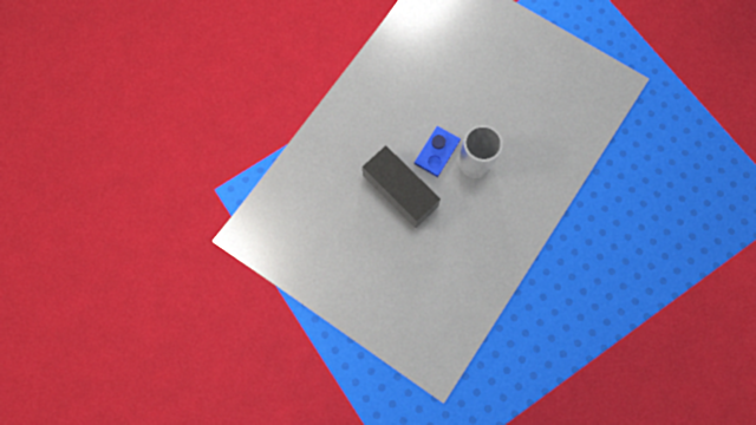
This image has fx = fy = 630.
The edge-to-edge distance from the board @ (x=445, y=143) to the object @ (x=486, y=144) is 0.5 inches.
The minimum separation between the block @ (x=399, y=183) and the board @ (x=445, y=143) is 0.9 inches.
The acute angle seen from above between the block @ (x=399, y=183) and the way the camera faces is 42°.
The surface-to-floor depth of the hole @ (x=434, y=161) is 0.2 inches.
